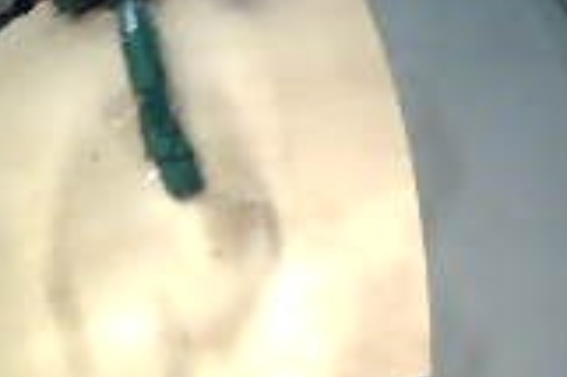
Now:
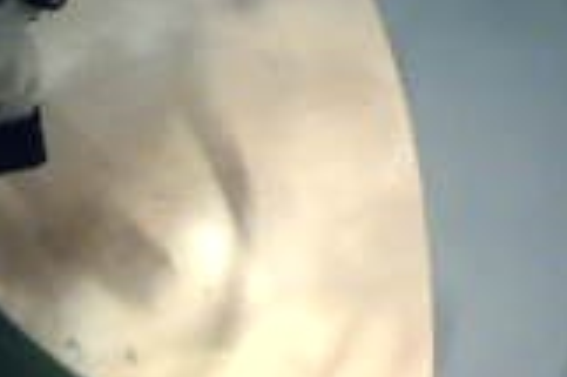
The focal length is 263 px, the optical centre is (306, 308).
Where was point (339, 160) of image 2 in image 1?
[350, 104]
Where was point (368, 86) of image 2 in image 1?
[369, 73]
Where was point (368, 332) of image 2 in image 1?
[364, 210]
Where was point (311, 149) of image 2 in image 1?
[334, 96]
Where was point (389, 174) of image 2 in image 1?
[380, 117]
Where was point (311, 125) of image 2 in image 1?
[335, 85]
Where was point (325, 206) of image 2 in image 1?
[340, 123]
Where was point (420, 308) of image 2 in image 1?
[407, 210]
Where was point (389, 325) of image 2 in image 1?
[381, 212]
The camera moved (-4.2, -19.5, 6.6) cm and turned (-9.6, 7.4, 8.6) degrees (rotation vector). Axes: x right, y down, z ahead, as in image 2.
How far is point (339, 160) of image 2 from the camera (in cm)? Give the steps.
Match in image 1: (350, 104)
Lens distortion: too large to triangulate
Estimated depth ≈ 15.9 cm
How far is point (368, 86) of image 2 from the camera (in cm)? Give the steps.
Match in image 1: (369, 73)
Lens distortion: too large to triangulate
Estimated depth ≈ 14.7 cm
